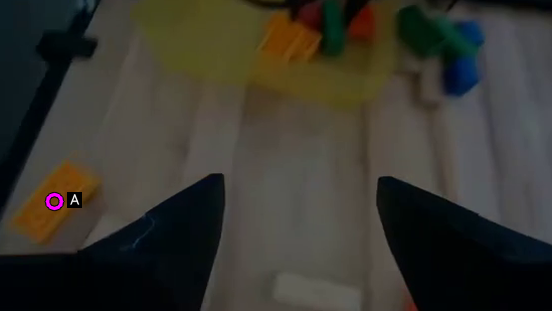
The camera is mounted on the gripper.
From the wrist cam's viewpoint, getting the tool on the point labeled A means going down.
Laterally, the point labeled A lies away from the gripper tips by 0.197 meters left.
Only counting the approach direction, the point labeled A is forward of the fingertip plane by 0.140 meters.
